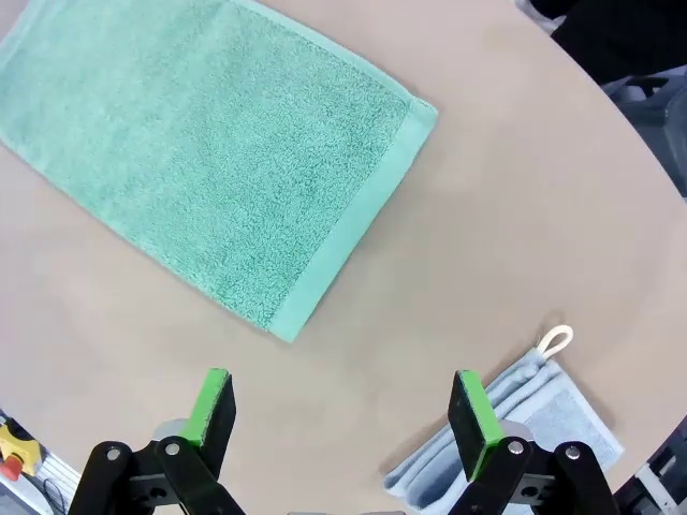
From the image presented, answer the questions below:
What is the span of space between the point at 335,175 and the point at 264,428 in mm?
204

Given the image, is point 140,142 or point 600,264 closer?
point 140,142

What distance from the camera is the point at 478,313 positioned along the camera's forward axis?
26.2cm

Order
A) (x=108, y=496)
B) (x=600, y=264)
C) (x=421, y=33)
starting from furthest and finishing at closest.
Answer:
(x=600, y=264), (x=421, y=33), (x=108, y=496)

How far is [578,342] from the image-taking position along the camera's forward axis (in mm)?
269

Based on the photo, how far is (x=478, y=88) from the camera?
221mm

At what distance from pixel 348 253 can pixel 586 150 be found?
0.607 ft

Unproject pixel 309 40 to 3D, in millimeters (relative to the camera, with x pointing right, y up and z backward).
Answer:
(-22, 141, -214)

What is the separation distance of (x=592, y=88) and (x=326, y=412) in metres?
0.314

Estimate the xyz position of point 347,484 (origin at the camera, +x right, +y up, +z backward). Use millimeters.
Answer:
(2, -194, -308)

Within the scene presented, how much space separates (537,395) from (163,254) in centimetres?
29.1

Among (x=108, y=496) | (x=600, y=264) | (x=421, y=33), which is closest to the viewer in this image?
(x=108, y=496)

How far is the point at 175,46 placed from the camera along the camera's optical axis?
0.214m

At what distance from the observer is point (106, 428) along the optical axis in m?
0.300

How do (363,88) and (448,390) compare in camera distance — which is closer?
(363,88)

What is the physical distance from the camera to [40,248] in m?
0.253

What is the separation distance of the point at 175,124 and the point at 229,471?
289mm

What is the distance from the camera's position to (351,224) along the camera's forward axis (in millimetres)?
245

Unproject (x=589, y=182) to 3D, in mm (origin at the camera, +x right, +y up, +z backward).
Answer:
(175, 59, -236)

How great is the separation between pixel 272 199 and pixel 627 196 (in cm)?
26.1

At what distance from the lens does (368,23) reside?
21.1cm

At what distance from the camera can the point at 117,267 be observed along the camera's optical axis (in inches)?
10.08

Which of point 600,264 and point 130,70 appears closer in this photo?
point 130,70
